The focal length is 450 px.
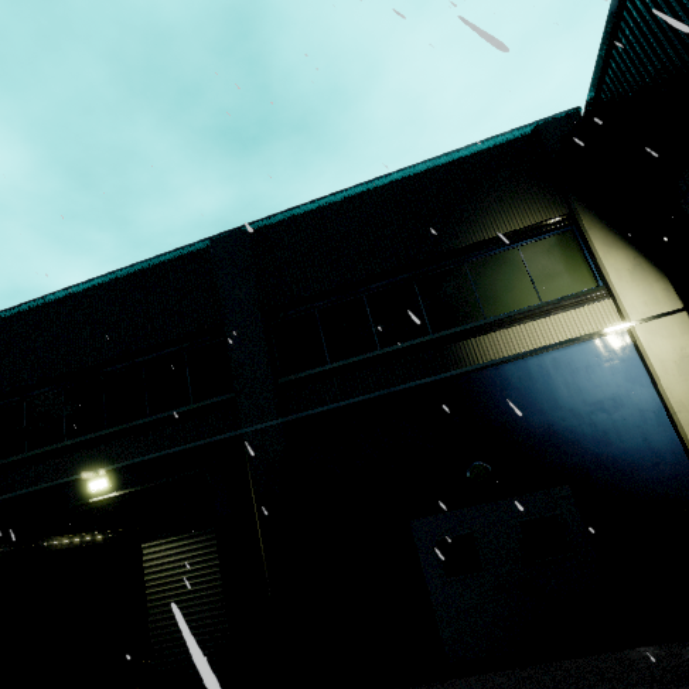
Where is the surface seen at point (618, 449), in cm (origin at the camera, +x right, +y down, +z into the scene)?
(499, 193, 851)

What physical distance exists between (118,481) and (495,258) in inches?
389

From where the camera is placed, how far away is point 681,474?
324 inches

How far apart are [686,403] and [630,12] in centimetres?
701

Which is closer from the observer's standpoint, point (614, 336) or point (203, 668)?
point (203, 668)

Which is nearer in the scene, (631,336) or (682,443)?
(682,443)

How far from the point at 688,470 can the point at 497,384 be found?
136 inches

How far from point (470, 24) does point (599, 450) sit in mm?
8711

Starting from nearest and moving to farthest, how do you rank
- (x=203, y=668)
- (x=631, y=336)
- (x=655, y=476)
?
1. (x=203, y=668)
2. (x=655, y=476)
3. (x=631, y=336)

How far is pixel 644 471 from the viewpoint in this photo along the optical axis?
833 centimetres

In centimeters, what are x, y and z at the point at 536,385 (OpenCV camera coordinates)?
(375, 83, 911)

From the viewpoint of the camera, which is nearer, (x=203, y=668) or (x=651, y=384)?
(x=203, y=668)

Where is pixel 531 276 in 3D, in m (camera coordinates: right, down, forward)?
(3.92, -1.41, 9.93)

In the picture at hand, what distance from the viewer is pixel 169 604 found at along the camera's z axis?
9.22 meters

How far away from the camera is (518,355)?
9090 millimetres

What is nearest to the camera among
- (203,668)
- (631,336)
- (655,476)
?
(203,668)

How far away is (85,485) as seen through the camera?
1011 centimetres

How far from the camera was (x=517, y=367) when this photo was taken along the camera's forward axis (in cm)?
928

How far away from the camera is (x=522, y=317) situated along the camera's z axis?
958cm

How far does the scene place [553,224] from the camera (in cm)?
1010

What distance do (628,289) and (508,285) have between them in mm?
2156

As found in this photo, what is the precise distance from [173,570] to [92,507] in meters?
2.67

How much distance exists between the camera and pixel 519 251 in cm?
1015
